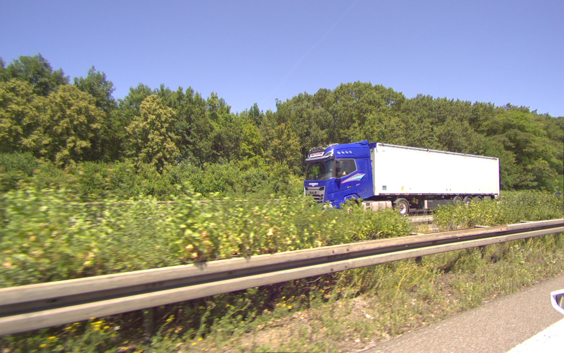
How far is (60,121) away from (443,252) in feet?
116

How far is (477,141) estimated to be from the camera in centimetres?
5395

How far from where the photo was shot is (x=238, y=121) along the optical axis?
41408 mm

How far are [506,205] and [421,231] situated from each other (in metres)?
5.08

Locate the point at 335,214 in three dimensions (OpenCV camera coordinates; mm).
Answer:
(669, 442, 3754)

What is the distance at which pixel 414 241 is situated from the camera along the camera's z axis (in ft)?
14.0

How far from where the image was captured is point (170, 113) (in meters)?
37.8

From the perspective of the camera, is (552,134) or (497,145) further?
(552,134)

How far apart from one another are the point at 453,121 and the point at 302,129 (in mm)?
28479

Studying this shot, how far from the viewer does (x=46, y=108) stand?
93.1ft

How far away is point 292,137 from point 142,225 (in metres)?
44.5

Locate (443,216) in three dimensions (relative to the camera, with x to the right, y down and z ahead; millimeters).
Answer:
(3987, 910, 7254)

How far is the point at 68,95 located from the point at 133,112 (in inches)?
494

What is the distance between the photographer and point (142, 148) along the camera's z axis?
114ft

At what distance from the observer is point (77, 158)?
3081 centimetres

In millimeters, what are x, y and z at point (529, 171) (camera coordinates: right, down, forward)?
(52714, -1467, 62198)

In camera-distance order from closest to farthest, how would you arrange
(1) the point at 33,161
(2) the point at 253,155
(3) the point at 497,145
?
(1) the point at 33,161 → (2) the point at 253,155 → (3) the point at 497,145

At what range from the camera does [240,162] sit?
39762mm

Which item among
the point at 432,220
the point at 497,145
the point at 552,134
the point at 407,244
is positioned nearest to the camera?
the point at 407,244

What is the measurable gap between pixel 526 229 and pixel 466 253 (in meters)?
2.11

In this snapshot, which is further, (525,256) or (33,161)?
(33,161)

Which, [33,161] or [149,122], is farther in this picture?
[149,122]

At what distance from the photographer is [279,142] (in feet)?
152
